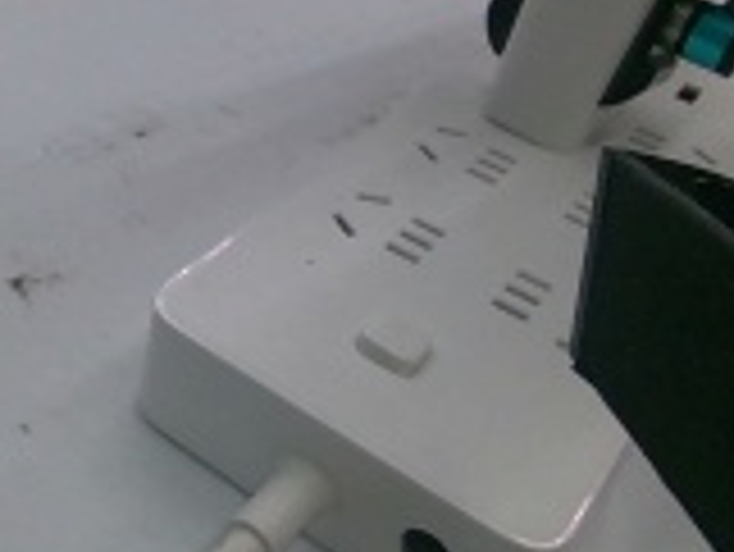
the small square button depth (from camera) (cm): 19
depth to pixel (70, 111) (cm): 29
pixel (84, 11) behind pixel (52, 166) (depth) (cm): 7
